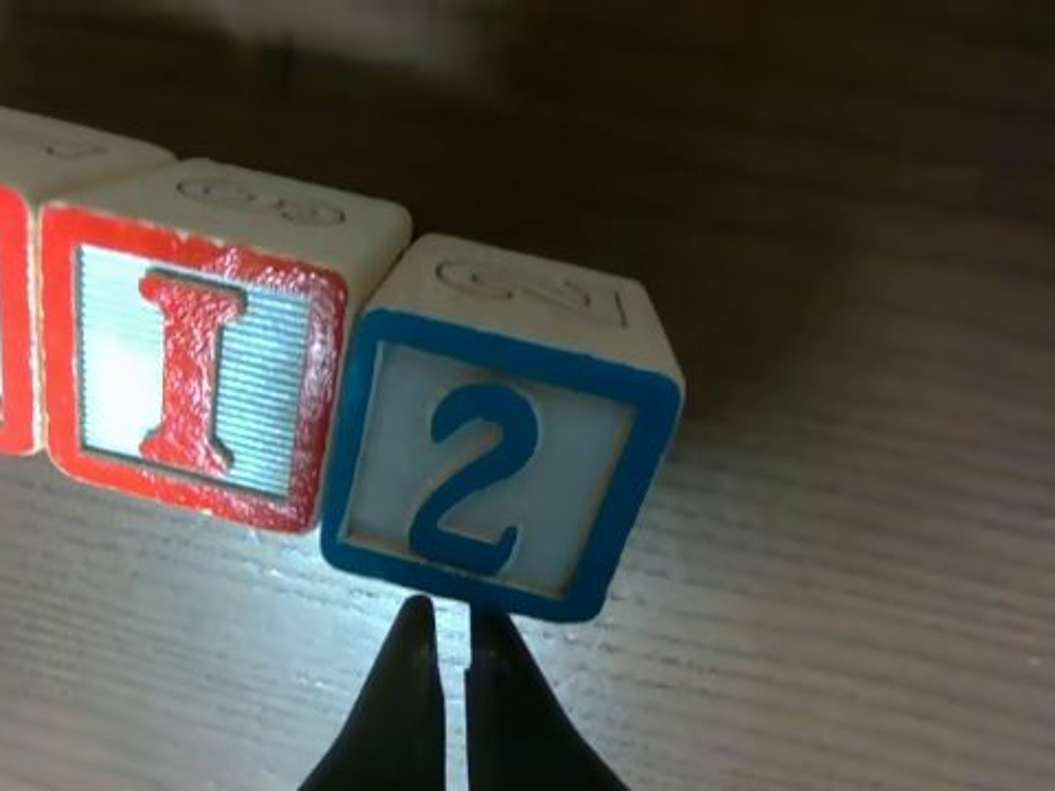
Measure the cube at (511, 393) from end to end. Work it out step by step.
True size ≈ 4.0 cm
Opposite edges: (461, 598), (545, 259)
Size in pixels = sqrt((545 - 461)^2 + (598 - 259)^2) = 349 px
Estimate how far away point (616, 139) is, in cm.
8.2
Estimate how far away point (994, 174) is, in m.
0.08
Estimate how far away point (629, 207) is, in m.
0.09
